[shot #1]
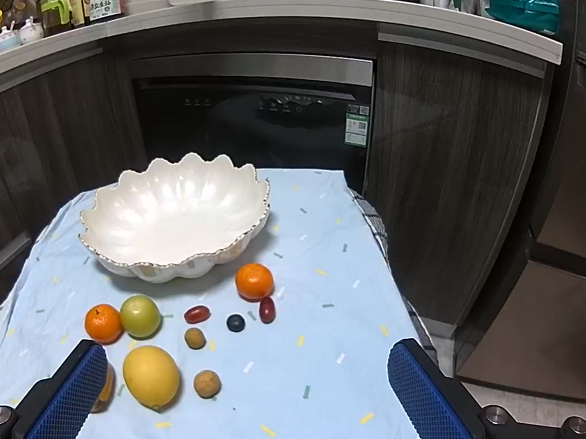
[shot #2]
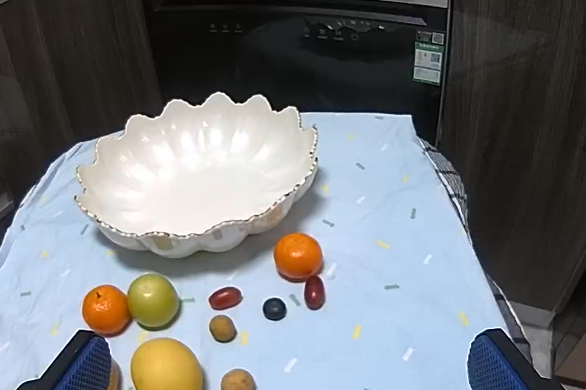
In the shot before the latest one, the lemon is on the left.
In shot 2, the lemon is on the left.
